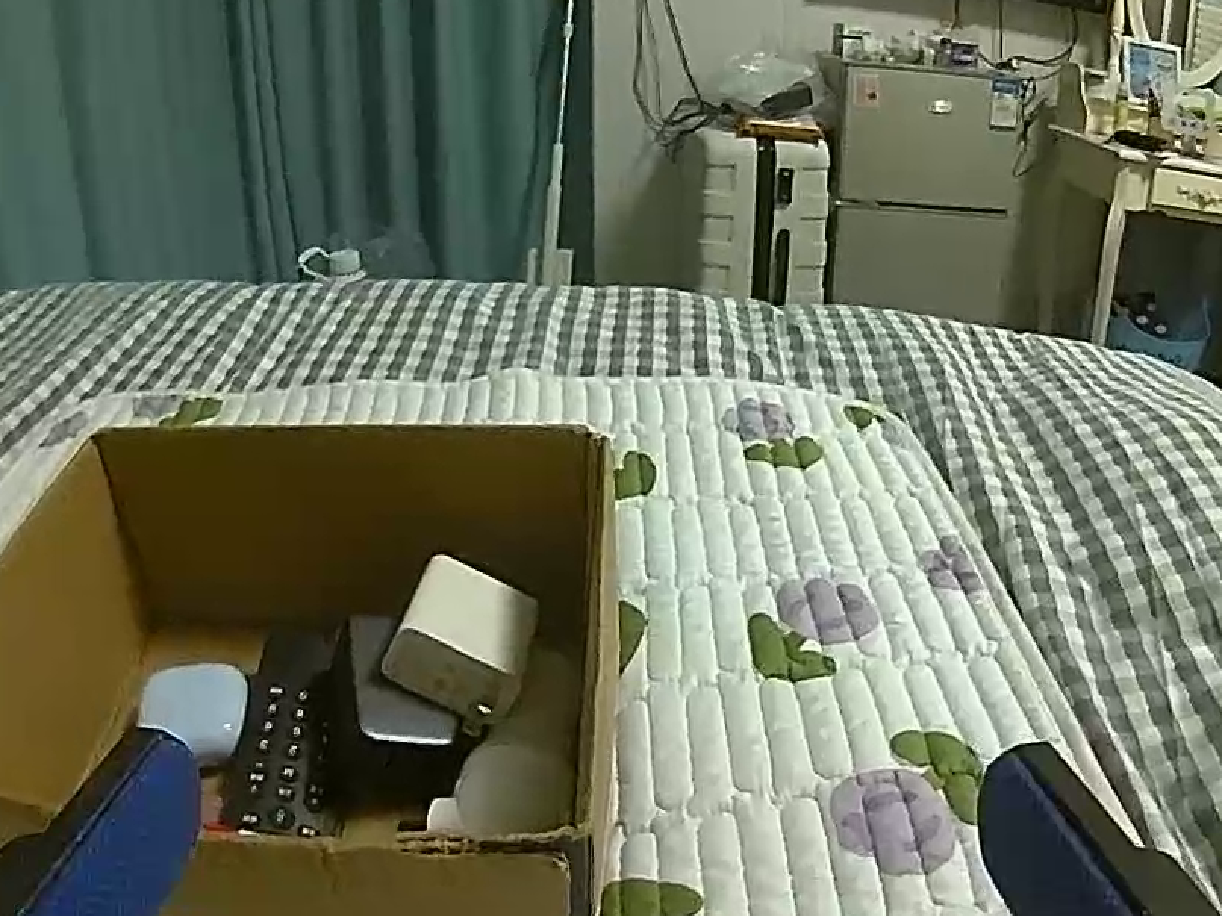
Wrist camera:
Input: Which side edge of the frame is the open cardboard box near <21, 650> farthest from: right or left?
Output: Right.
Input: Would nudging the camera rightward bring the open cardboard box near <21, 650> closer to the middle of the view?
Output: No.
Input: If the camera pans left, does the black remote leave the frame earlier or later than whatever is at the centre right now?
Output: Later.
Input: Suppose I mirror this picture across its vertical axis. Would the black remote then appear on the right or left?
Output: Right.
